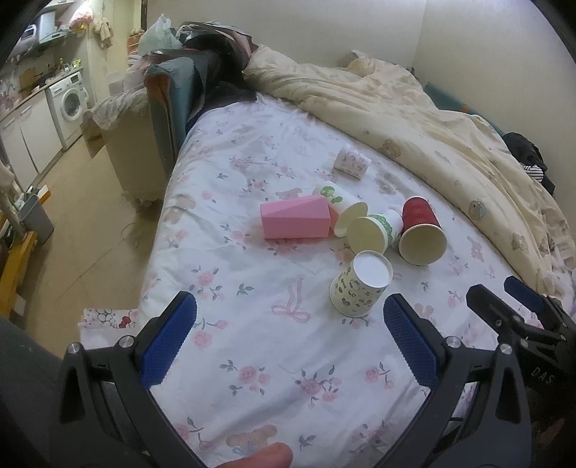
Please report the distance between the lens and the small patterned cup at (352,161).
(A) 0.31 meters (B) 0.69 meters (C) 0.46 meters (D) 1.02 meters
C
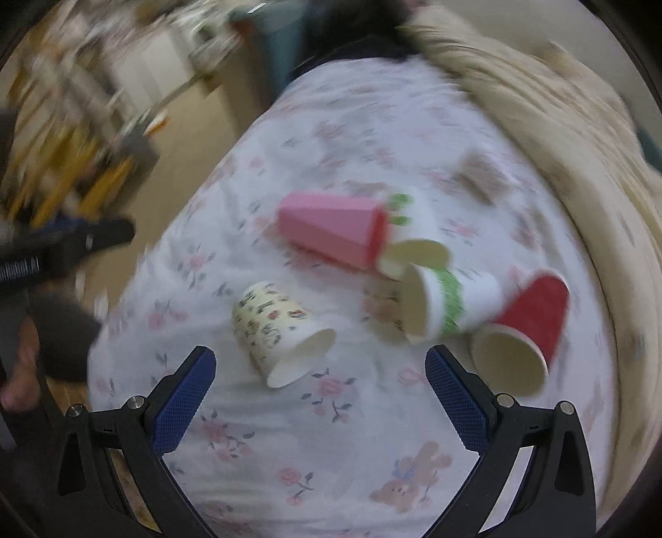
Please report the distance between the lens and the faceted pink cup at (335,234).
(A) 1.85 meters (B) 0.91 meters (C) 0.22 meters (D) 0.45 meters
C
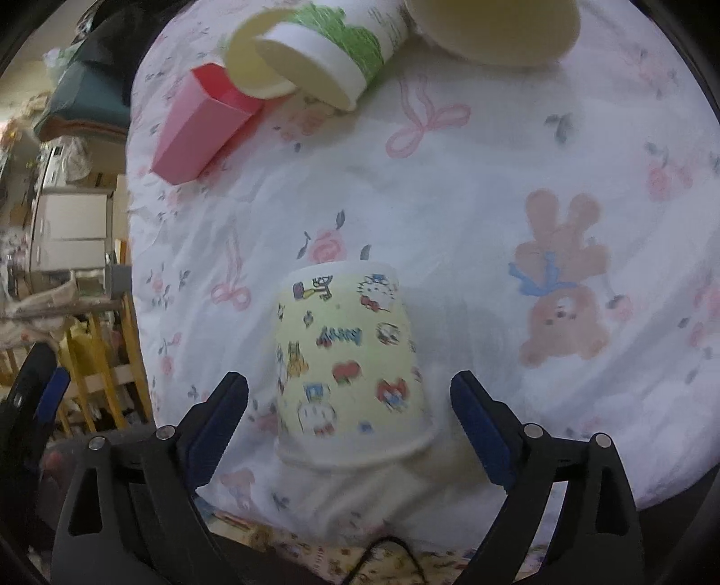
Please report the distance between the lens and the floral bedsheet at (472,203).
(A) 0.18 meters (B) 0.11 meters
B
